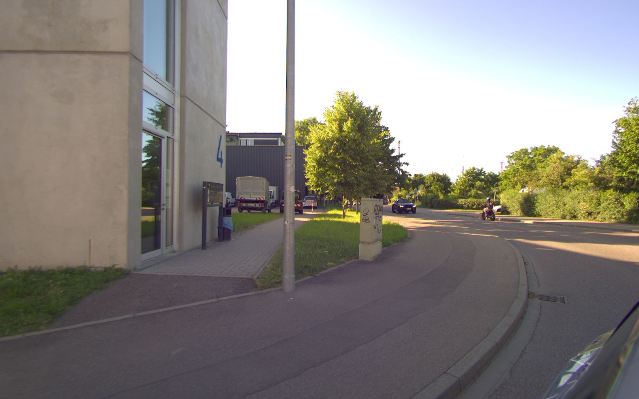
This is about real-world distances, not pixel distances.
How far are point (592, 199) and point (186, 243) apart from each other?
26484mm

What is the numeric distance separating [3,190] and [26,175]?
45cm

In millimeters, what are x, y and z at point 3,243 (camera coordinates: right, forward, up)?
(-5039, 5343, -752)

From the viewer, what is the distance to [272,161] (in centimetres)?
4358

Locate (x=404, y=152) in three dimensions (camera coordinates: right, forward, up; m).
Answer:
(6.84, 25.21, 3.15)

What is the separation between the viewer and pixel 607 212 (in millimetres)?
21448

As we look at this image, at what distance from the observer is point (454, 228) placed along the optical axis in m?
15.9

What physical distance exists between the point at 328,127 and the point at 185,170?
36.3ft

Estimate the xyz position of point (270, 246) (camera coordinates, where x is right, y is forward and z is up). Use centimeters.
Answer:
(-115, 841, -124)

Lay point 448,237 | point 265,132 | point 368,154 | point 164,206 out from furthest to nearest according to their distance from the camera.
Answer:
point 265,132 → point 368,154 → point 448,237 → point 164,206

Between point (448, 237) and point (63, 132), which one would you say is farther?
point (448, 237)

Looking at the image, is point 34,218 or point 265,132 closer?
point 34,218

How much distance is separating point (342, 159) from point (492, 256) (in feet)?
35.5

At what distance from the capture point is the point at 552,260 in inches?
326

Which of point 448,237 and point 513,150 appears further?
point 513,150

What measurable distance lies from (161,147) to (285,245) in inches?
139

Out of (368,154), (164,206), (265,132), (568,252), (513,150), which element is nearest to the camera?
(164,206)

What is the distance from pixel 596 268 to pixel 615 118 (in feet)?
60.8

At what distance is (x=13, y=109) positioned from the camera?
17.6 ft

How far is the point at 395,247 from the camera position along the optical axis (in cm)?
948

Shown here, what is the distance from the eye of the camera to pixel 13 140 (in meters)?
5.36

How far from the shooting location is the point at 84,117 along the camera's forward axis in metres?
5.37

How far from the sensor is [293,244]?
8.58 metres
